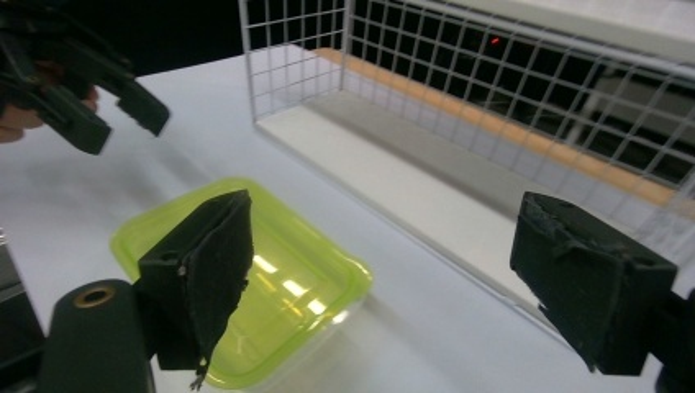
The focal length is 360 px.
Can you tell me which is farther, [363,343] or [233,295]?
[363,343]

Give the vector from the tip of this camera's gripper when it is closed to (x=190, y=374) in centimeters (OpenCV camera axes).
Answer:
(-10.5, 10.4, 10.7)

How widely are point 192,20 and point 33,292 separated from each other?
2.342ft

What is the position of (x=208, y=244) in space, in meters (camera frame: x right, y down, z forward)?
(-0.028, 0.010, 0.072)

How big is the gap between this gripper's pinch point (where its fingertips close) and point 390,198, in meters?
0.23

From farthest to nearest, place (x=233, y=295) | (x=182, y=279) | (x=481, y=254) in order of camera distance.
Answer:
(x=481, y=254)
(x=233, y=295)
(x=182, y=279)

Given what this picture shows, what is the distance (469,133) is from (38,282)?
459 millimetres

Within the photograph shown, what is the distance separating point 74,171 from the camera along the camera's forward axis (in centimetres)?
35.8

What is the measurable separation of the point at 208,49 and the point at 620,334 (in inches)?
36.69

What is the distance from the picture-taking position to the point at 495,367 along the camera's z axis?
23.9 centimetres

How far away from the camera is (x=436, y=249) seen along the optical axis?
30.9 centimetres

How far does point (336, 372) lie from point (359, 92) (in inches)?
15.91

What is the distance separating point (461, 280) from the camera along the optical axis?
0.29 metres

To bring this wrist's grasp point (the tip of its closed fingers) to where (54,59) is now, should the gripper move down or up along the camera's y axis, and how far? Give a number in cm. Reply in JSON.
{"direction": "up", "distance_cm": 10.5}

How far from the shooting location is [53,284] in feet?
0.85

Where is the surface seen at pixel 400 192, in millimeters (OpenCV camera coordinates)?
(53, -4, 352)

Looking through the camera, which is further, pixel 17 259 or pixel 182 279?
pixel 17 259

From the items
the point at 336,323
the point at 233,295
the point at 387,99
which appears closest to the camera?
the point at 233,295

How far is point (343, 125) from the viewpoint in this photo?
443 millimetres

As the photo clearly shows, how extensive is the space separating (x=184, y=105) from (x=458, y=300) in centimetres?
41.9

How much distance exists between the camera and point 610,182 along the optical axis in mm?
407

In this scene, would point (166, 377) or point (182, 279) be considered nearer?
point (182, 279)

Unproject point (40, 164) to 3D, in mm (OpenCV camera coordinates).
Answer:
(-313, -32, 361)

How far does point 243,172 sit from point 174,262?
12.91 inches

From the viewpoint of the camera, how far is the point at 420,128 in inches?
17.89

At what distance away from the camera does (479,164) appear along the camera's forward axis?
400mm

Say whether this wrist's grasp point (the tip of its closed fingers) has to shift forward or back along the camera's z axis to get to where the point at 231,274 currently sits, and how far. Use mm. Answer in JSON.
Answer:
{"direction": "back", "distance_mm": 30}
